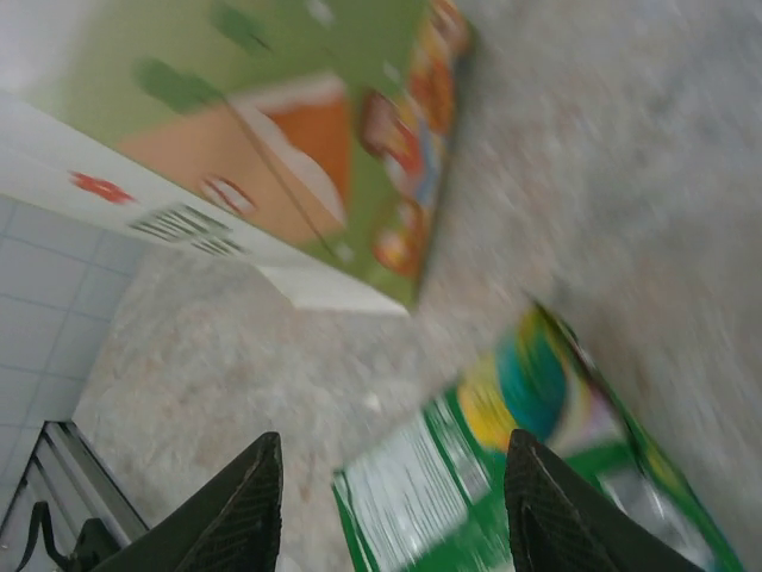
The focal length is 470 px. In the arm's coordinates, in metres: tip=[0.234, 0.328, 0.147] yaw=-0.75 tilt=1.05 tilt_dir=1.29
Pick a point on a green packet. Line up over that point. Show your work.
Green packet: at (483, 515)
Going straight down, the gripper lands at: (596, 477)
Gap right in the image ≈ -0.039 m
Gap up in the image ≈ -0.014 m
Image right, in the arm's axes = (cos(yaw), sin(yaw)) = (cos(-0.75), sin(-0.75)) = (0.732, -0.682)
Image up, in the arm's axes = (-sin(yaw), cos(yaw)) = (0.682, 0.732)
Move = gap right * image right + gap up * image up = -0.039 * (0.732, -0.682) + (-0.014) * (0.682, 0.732) = (-0.038, 0.016) m
New position = tip + move = (0.234, 0.328) + (-0.038, 0.016) = (0.196, 0.344) m
Length of the move = sqrt((-0.038)^2 + 0.016^2) = 0.041 m
Lined up before the move (within 0.02 m)? 0.041 >= 0.02, so no
